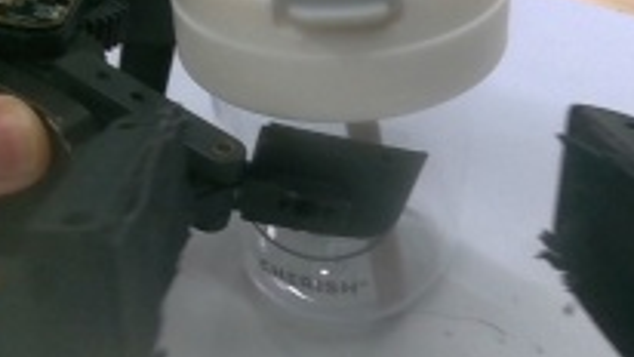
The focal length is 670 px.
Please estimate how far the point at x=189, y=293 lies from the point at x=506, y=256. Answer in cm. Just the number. 10.4
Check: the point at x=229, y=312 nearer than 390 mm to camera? yes
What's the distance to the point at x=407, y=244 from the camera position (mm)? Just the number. 181
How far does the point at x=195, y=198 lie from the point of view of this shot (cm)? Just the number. 12.1
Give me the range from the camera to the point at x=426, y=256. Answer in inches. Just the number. 7.5
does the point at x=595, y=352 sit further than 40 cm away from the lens no
